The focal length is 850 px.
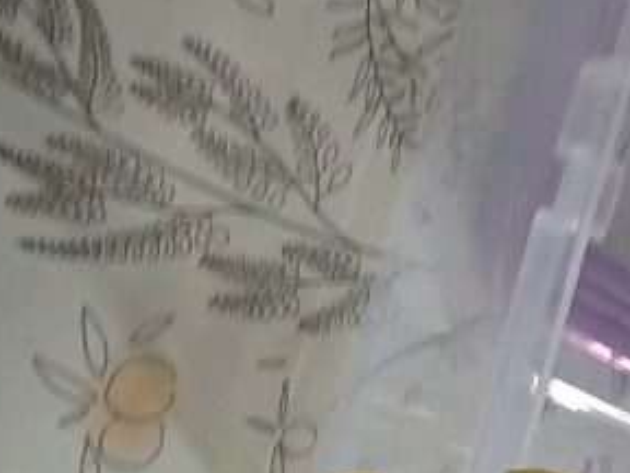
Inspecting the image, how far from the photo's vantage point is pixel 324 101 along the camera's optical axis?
0.137 metres

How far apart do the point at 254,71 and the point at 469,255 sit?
0.176 feet

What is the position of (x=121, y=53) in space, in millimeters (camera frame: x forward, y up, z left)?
(122, 26, 27)

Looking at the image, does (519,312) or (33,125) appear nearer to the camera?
(33,125)

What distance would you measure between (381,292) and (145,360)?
0.136ft

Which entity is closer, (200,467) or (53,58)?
(53,58)

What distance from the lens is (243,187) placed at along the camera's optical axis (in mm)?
134

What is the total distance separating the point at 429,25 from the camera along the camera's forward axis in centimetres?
14.4

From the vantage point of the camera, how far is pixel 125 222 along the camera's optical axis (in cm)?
12.7

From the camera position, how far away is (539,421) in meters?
0.172

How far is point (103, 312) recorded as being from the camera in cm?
12.8

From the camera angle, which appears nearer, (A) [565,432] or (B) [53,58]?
(B) [53,58]

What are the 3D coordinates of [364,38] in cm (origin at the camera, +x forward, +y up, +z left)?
(13.9, 3.2, -0.8)

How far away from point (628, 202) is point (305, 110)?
0.256ft

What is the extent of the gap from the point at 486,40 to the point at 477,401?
69 millimetres

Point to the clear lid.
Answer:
[598,180]

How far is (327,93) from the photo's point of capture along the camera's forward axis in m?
0.137

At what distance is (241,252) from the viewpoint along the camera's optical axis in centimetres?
13.6

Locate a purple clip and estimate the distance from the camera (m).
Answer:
(624, 312), 0.178 m
